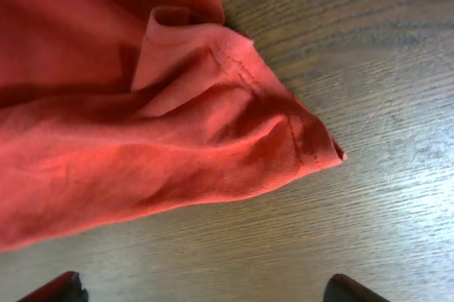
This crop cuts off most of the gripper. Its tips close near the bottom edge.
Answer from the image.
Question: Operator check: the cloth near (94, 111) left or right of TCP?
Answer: left

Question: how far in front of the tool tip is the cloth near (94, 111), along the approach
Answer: approximately 8.1 cm

